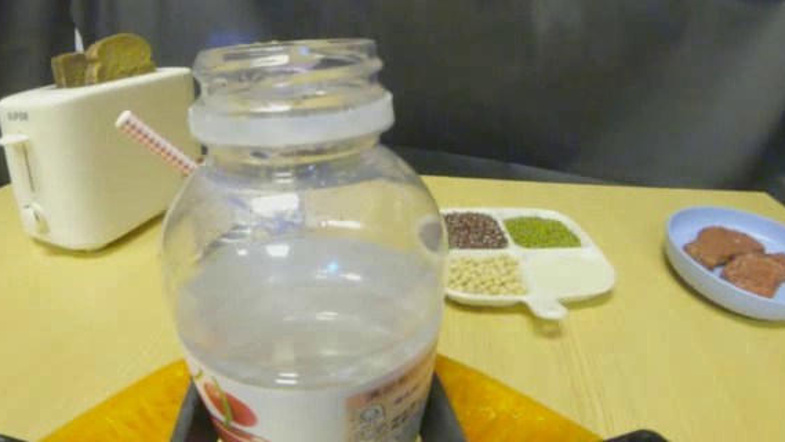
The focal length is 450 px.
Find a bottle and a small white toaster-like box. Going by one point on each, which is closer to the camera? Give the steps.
Bottle: at (300, 225), depth: about 8.4 cm
Small white toaster-like box: at (91, 181), depth: about 36.8 cm
Compare the depths: 8.4 < 36.8
Answer: bottle
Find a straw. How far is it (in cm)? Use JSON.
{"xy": [141, 133], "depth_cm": 27.0}
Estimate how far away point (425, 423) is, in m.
0.11
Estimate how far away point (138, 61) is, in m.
0.47
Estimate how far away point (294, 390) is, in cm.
8.1
